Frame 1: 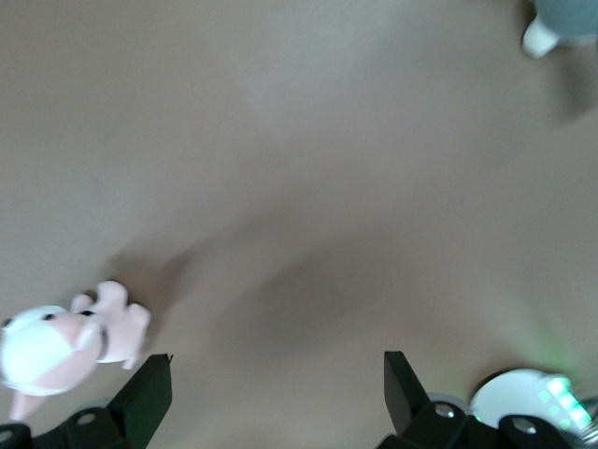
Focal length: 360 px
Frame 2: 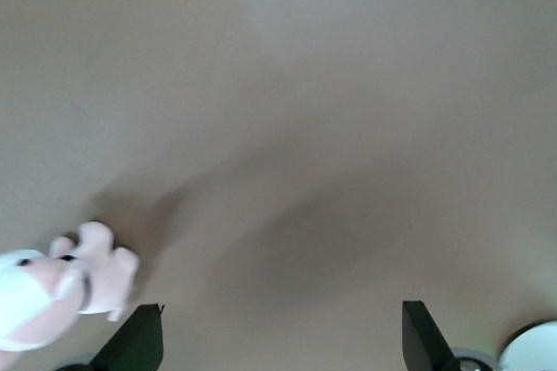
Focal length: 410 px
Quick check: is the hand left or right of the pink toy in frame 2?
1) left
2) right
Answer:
2
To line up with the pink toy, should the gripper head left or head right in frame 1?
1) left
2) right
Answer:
1
